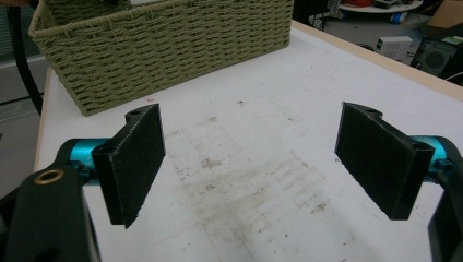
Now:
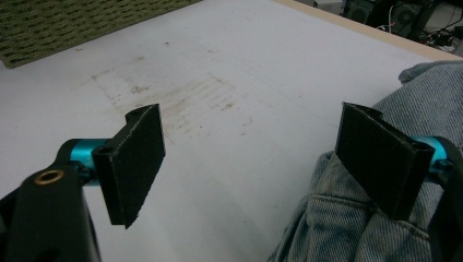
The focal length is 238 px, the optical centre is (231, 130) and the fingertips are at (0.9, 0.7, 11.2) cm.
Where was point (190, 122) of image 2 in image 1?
[272, 226]
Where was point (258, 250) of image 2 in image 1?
out of view
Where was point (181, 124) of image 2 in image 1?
[262, 228]
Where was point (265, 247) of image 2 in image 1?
out of view
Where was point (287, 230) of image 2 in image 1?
out of view
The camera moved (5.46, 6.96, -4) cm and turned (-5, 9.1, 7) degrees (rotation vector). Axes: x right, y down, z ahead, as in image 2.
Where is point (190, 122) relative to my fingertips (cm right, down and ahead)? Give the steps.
Match in image 1: (272, 226)
Lens distortion: small
Corrected for the turn = (272, 226) rotated by (5, -9.1, -7) degrees = (243, 198)
Disparity in y = 198 - 122 = 76 px
Pixels from centre = 198 - 130 = 68 px
Depth = (focal length · move down - pixels from centre · move ahead) / disparity = (238 · 6.96 - 68 · (-4)) / 76 = (1656.48 - (-272)) / 76 = 1928.48 / 76 = 25.4 cm
Right of the camera = (x - centre x) · depth / focal length = (190 - 231) · 25.4 / 238 = -4.4 cm
Down from the camera = (y - centre y) · depth / focal length = (122 - 130) · 25.4 / 238 = -0.9 cm
From the fingertips = (right, down, depth) - fingertips = (-4.4, -0.9, 25.4) - (0.9, 0.7, 11.2) = (-5.3, -1.6, 14.2) cm
If I closed now, would that point be between the fingertips? no
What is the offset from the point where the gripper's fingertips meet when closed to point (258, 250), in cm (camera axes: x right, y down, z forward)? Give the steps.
Match in image 1: out of view, so can't triangulate
Estimated depth ≈ 16.7 cm
Right of the camera = (x - centre x) · depth / focal length = (258 - 231) · 16.7 / 238 = 1.9 cm
Down from the camera = (y - centre y) · depth / focal length = (250 - 130) · 16.7 / 238 = 8.4 cm
From the fingertips = (right, down, depth) - fingertips = (1.9, 8.4, 16.7) - (0.9, 0.7, 11.2) = (1.0, 7.7, 5.5) cm
If I closed now, would that point be between the fingertips? no
